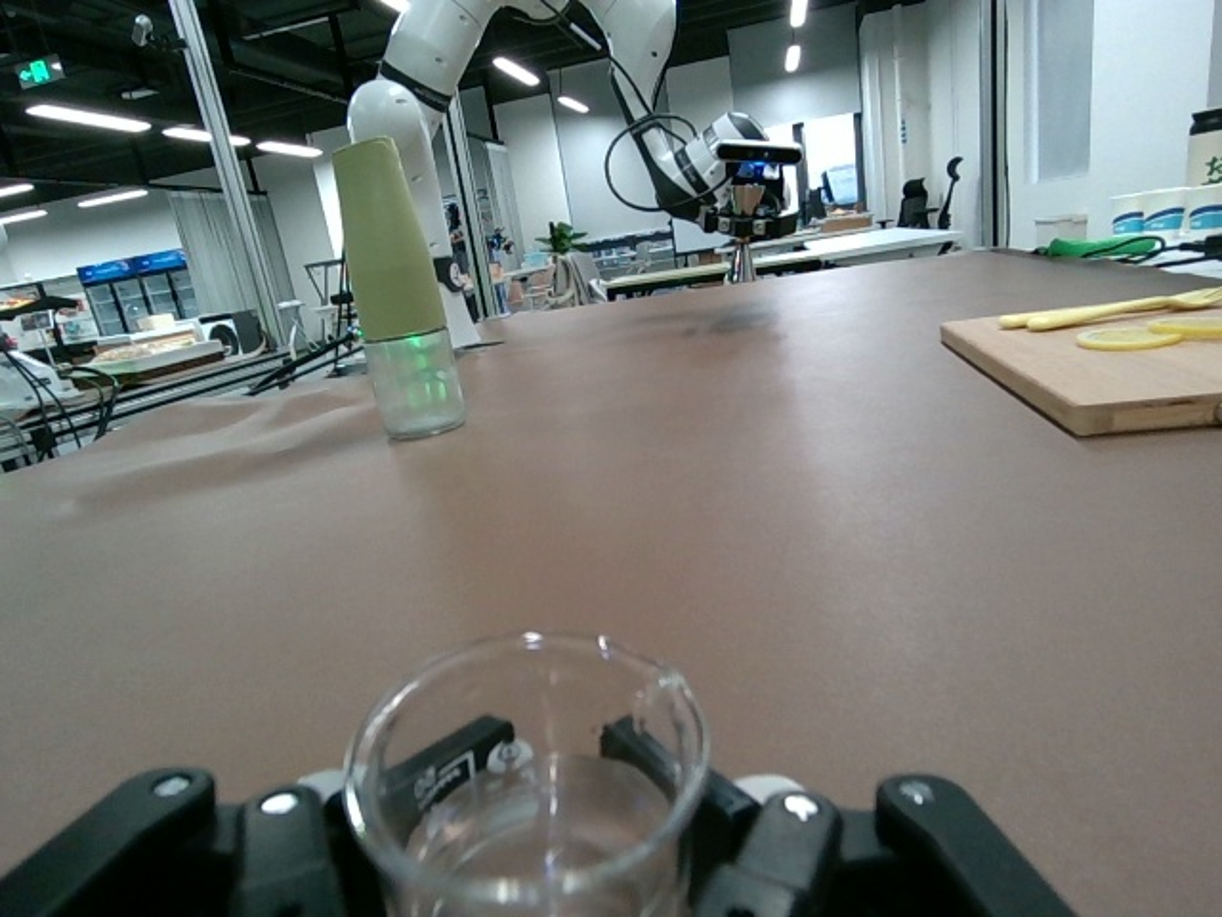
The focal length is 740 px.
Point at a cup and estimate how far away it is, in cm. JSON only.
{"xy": [541, 812], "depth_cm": 15.0}
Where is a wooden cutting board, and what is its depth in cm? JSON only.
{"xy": [1096, 392], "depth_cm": 38.7}
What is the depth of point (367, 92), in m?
0.970
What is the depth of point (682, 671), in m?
0.227
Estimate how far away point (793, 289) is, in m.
1.360
